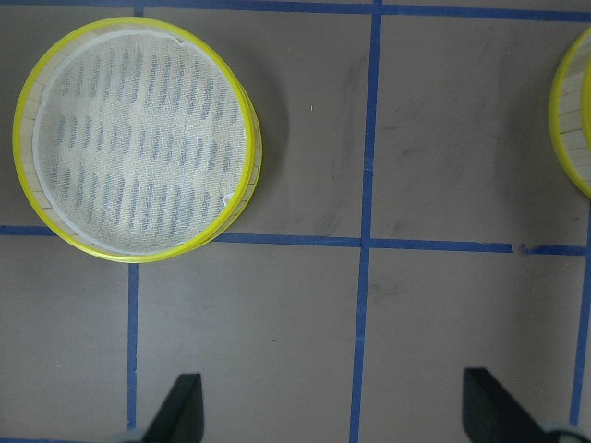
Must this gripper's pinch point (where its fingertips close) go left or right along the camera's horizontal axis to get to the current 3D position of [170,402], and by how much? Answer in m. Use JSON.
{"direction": "left", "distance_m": 0.049}

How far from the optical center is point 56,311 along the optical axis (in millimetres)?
457

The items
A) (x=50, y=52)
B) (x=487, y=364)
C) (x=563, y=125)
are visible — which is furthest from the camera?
(x=487, y=364)

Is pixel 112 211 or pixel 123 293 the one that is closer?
pixel 112 211

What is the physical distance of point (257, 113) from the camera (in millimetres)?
439

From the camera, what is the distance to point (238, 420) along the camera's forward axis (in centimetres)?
46.4

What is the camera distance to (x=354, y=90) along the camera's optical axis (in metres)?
0.437

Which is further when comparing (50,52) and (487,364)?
(487,364)

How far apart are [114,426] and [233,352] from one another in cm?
15.7

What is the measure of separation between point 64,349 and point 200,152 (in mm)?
264

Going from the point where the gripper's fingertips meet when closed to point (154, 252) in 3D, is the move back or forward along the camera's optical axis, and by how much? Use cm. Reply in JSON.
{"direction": "forward", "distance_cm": 22.7}

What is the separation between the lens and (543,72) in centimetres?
43.5

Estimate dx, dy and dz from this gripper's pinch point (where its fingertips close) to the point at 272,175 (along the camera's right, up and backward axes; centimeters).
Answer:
(-4.0, 10.5, -28.4)

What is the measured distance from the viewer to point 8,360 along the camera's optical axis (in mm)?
461

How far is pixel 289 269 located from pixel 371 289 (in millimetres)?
90

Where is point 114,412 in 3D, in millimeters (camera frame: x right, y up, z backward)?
(-204, -212, -465)

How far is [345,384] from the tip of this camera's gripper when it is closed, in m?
0.325

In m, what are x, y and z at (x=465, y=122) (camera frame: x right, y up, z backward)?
(0.169, 0.099, -0.438)

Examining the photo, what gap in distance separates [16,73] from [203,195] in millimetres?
236

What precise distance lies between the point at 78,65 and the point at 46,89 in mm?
35

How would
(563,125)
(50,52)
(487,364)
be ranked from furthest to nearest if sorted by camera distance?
1. (487,364)
2. (563,125)
3. (50,52)

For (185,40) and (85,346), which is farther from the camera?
(85,346)

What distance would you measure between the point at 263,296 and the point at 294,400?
4.66 inches

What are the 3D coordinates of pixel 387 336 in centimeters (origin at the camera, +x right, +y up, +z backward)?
(9.2, -12.6, -45.6)

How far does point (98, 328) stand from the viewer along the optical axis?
0.458m

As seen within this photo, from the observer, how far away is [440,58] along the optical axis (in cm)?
43.4

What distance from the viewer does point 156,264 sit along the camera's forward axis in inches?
17.80
